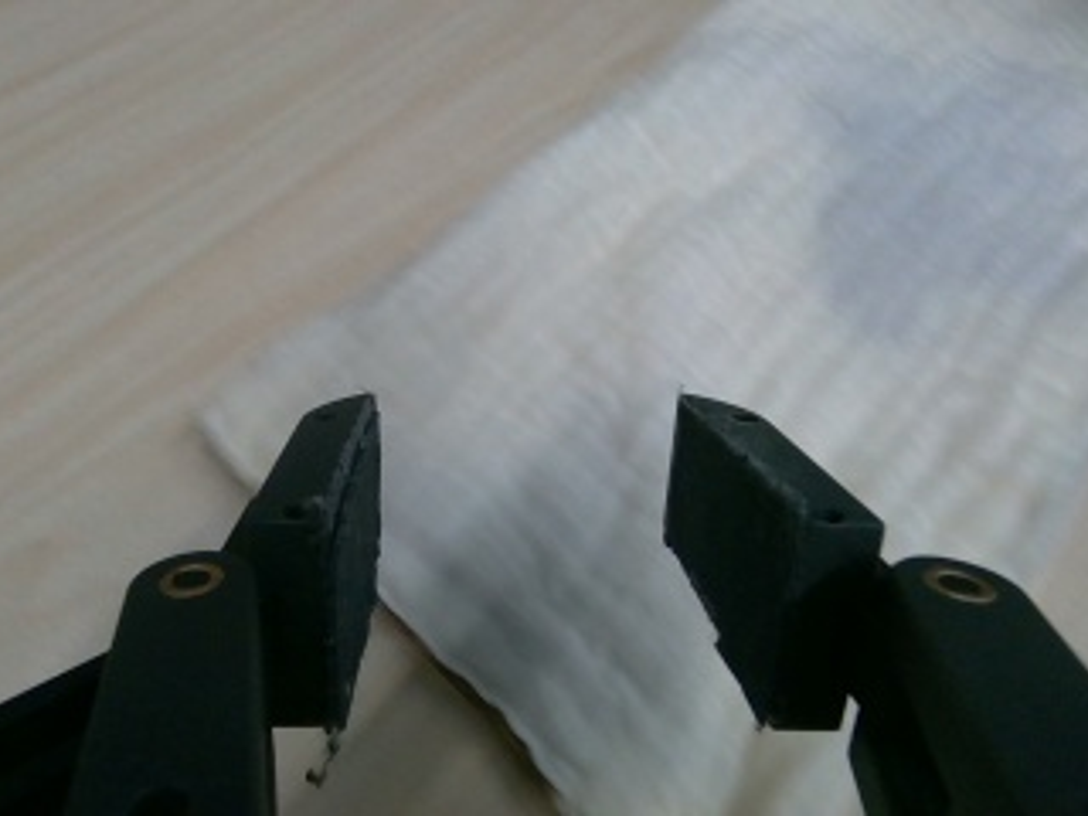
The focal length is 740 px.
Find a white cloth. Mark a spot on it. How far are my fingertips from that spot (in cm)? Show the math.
Where the fingertips would meet: at (525, 457), depth ≈ 11.4 cm
White cloth: at (851, 232), depth ≈ 18.4 cm
Forward = object depth − fingertip depth = 18.4 − 11.4 = 7.0 cm
Right of the fingertips ≈ 8.8 cm
Down from the fingertips ≈ -5.1 cm
Straight-line distance = √(forward² + right² + down²) = √(7.0² + 8.8² + (-5.1)²) = 12.3 cm
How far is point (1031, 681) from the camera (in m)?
0.055
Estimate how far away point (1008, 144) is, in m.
0.200
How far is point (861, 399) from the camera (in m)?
0.162
